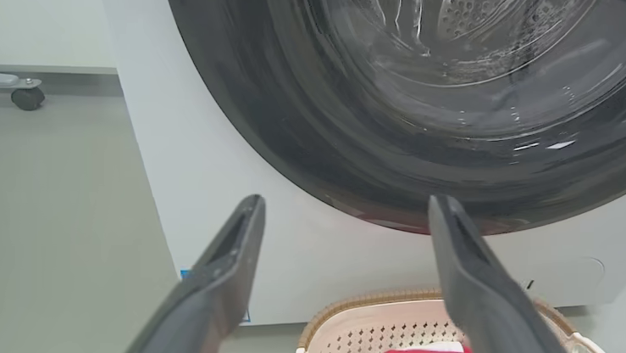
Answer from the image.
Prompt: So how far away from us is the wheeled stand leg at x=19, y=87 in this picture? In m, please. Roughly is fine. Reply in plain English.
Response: About 1.00m.

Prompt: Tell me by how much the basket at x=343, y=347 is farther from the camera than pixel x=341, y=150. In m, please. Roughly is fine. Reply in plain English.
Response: The basket at x=343, y=347 is farther by 0.10m.

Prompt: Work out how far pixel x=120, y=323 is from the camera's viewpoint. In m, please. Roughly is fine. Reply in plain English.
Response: Approximately 0.54m.

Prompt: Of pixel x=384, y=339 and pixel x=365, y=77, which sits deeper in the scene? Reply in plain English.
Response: My answer is pixel x=384, y=339.

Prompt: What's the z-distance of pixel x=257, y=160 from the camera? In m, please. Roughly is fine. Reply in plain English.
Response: That's 0.36m.

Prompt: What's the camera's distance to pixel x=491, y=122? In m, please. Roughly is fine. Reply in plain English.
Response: 0.35m, roughly.

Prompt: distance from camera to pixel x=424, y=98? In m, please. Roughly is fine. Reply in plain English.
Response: Around 0.34m.

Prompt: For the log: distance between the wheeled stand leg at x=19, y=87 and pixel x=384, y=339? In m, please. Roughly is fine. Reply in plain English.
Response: Close to 1.01m.

